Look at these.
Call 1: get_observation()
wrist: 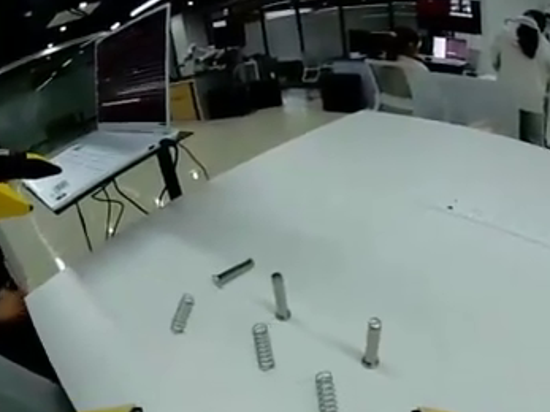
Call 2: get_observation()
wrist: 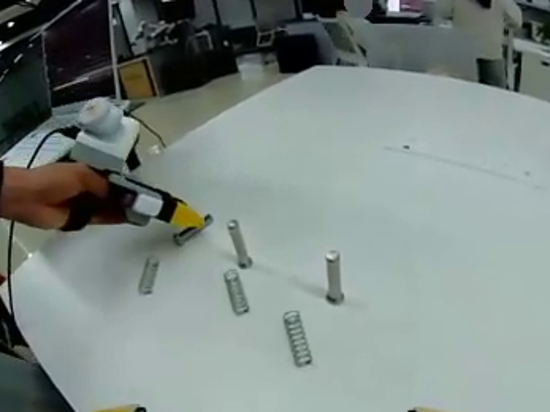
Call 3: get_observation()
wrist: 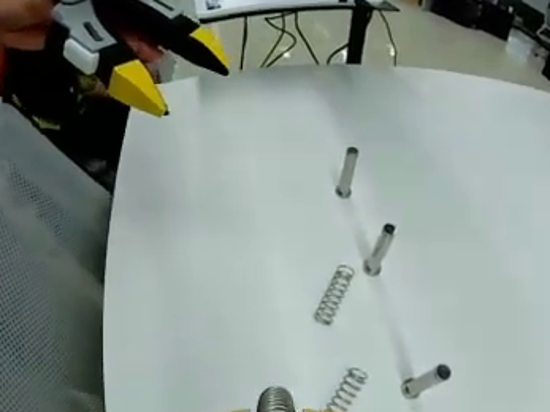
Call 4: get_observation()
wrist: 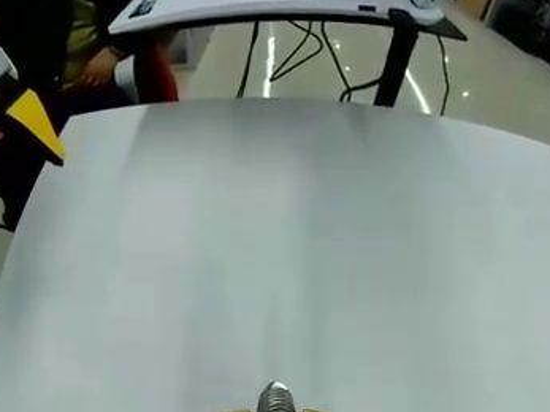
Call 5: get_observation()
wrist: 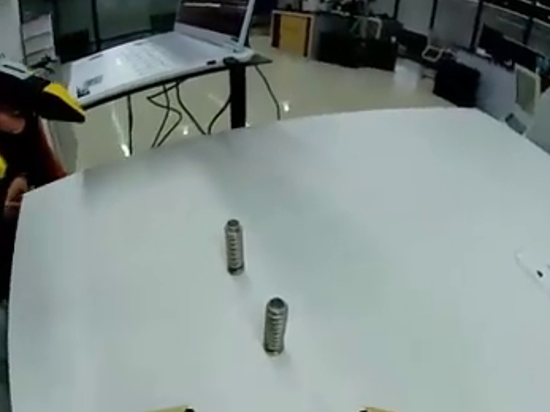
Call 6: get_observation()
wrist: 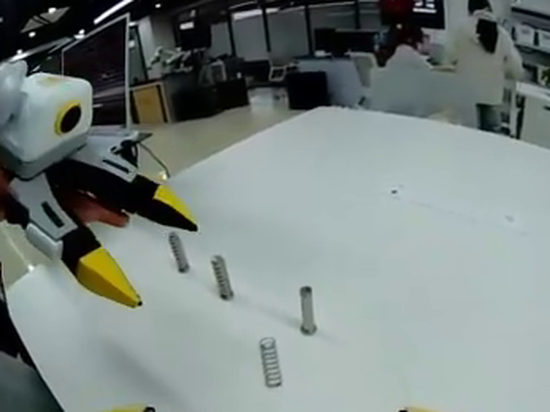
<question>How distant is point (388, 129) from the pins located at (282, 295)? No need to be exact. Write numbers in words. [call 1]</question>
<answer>Seventy-eight centimetres</answer>
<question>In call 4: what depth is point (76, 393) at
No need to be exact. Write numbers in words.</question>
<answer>Seventeen centimetres</answer>
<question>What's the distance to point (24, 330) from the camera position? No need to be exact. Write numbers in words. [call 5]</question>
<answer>Twenty-four centimetres</answer>
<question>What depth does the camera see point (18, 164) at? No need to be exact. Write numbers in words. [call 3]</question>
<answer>Twenty-five centimetres</answer>
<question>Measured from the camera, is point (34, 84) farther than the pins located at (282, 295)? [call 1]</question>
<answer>Yes</answer>
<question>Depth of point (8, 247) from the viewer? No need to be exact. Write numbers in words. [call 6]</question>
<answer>Two hundred thirty-three centimetres</answer>
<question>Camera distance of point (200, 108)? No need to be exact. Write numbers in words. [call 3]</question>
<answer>Forty-six centimetres</answer>
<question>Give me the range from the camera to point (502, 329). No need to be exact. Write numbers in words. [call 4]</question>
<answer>Twenty-two centimetres</answer>
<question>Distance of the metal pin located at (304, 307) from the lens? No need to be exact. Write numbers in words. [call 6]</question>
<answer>Thirty-one centimetres</answer>
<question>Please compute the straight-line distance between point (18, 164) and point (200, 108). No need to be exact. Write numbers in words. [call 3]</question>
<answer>Twenty-seven centimetres</answer>
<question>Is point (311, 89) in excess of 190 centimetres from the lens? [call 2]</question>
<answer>No</answer>
